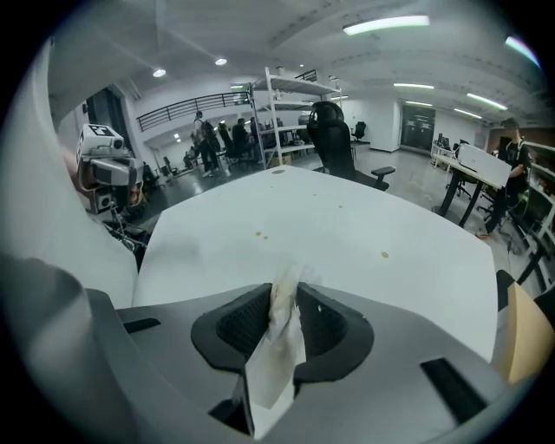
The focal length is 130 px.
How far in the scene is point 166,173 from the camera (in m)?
3.420

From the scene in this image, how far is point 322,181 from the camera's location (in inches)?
15.39

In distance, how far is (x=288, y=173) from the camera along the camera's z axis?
50.1 centimetres

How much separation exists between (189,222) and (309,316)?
1.196 ft

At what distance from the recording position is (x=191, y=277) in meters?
0.172

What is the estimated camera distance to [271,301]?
10.3 centimetres

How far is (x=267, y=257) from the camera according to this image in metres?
0.189

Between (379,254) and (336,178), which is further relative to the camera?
(336,178)

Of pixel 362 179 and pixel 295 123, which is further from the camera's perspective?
pixel 295 123

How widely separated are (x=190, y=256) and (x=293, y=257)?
0.190 meters

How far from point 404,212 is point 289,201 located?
0.866ft

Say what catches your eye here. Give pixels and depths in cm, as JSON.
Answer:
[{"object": "crumpled tissue", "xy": [277, 334], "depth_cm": 9.6}]

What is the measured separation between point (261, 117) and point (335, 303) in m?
2.796

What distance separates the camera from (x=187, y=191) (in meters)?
2.386

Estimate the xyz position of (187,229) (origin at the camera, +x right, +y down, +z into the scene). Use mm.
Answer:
(-240, 21, 285)

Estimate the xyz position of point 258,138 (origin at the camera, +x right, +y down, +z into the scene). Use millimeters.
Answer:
(-477, -1592, 2252)

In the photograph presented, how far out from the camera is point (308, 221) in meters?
0.245

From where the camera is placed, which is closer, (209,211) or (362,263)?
(362,263)
